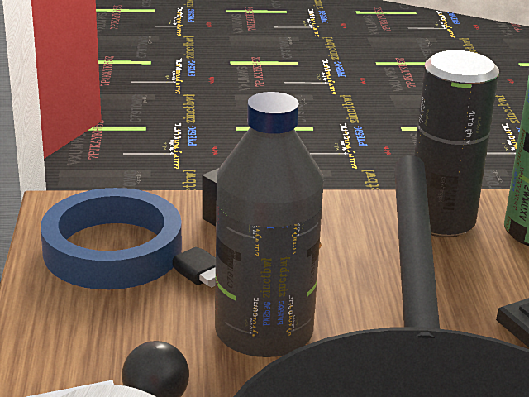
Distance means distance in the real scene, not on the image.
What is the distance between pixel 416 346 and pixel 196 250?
19.8 centimetres

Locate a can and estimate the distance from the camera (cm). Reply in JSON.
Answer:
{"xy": [455, 136], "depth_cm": 77.0}

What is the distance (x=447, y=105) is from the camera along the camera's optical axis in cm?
76.0

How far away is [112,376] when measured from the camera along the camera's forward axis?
2.176ft

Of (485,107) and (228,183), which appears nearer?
(228,183)

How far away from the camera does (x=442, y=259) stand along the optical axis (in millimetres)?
791

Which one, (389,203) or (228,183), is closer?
(228,183)

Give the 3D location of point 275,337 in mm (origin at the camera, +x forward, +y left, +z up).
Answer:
(677, -7, -87)

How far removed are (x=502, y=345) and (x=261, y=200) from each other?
0.543 feet

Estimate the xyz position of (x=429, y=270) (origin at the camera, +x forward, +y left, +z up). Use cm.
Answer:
(68.3, -10.5, -4.6)

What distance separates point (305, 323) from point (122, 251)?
5.64 inches

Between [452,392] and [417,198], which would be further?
[417,198]

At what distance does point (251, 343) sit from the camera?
2.233 ft

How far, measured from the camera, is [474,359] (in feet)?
2.085

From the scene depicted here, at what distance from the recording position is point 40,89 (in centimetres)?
220.6

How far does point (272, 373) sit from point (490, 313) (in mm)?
198

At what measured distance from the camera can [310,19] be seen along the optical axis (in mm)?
3061

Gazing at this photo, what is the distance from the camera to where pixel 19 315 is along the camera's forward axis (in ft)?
2.344
